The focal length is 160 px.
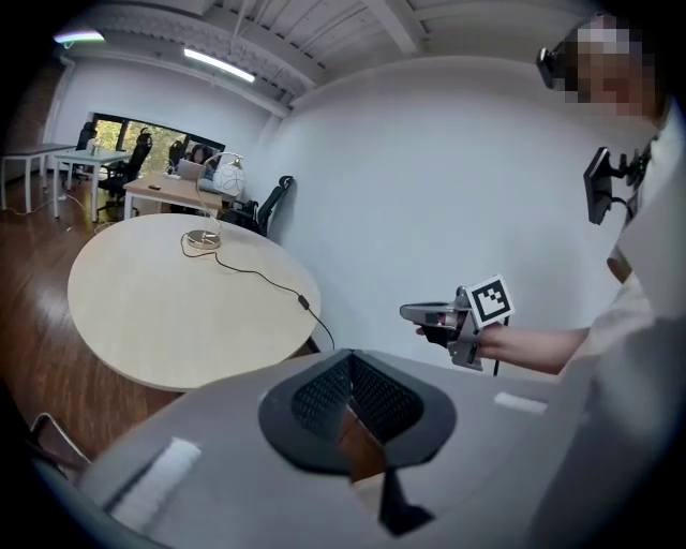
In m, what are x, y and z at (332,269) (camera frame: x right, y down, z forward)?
(-0.094, -0.032, 1.193)

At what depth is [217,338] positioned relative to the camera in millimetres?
312

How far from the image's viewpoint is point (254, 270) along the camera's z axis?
0.623 metres

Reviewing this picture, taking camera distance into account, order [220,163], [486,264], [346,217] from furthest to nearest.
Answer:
[220,163]
[346,217]
[486,264]

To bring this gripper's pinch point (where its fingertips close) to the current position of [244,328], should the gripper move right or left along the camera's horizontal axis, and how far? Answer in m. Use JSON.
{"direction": "left", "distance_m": 0.277}

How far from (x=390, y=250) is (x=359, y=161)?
30.09 inches

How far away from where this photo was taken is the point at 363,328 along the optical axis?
3.249 feet

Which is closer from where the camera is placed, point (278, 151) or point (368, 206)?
point (368, 206)

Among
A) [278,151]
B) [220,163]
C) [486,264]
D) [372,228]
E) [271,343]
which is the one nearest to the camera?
[271,343]

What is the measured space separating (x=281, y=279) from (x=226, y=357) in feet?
1.364

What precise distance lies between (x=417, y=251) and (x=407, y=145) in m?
0.717

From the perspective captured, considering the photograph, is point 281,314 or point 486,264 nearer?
point 281,314

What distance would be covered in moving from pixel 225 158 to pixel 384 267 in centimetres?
406.5

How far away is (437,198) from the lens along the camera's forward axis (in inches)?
29.29

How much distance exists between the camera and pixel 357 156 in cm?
110.6

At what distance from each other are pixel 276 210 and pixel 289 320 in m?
1.852

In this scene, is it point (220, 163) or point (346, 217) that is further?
point (220, 163)

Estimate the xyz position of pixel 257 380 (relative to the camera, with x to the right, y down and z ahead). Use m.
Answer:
(-0.043, 0.052, 0.065)

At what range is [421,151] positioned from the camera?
79.1cm

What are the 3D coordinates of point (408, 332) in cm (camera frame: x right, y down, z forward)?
(33.9, 31.6, 80.6)

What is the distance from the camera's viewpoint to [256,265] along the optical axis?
2.176 feet

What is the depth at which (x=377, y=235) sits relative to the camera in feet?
3.180

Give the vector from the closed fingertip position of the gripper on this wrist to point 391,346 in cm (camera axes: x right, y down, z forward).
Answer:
(25.6, 36.3, 75.0)

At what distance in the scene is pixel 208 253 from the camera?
0.542 meters

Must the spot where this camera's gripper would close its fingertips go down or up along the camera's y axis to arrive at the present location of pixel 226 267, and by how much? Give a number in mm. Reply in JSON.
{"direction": "up", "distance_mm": 78}

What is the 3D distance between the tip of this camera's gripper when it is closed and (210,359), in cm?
35.7

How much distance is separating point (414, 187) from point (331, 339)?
1143 mm
